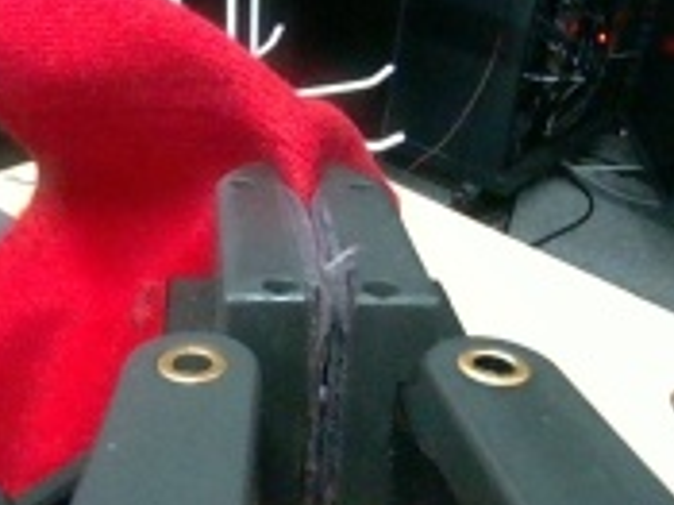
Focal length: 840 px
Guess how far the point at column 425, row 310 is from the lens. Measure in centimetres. approx. 8 centimetres
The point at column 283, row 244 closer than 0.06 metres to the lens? no
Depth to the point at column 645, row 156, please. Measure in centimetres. approx. 211 centimetres
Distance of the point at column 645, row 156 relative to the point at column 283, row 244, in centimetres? approx. 216 centimetres
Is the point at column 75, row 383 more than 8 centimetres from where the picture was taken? yes
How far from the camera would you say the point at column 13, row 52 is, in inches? approx. 4 inches
